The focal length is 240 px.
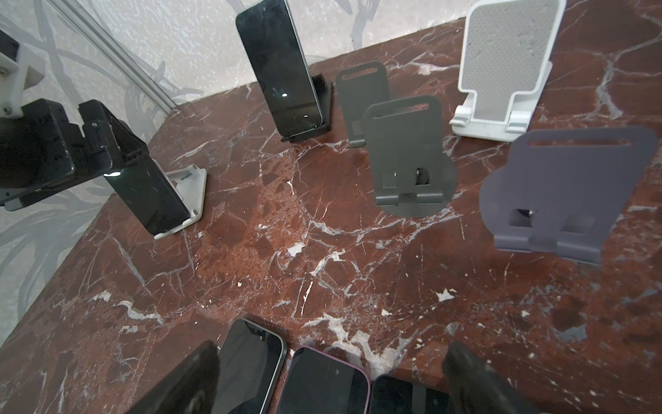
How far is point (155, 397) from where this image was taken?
6.6 centimetres

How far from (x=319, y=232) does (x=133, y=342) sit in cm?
27.2

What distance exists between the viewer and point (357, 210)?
0.904 feet

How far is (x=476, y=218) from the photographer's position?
22.2 cm

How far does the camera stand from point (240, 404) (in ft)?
0.686

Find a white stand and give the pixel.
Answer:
(194, 186)

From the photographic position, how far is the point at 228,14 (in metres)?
0.503

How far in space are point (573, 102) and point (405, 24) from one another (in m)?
0.304

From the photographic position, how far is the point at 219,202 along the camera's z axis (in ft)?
1.262

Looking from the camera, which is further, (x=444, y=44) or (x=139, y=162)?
(x=444, y=44)

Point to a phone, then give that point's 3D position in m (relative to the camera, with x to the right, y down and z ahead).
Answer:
(150, 198), at (-0.257, -0.011, 0.347)

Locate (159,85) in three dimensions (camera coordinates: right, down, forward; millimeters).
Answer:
(-488, -324, 702)

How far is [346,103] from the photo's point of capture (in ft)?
0.964

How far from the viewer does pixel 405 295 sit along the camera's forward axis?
8.32 inches

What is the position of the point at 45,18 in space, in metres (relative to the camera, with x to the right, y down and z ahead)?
(-0.616, -0.382, 0.531)

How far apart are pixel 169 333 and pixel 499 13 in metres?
0.446

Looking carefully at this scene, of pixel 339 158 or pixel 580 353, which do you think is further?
pixel 339 158

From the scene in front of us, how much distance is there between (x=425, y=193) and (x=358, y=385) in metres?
0.153

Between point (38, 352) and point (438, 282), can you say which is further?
point (38, 352)
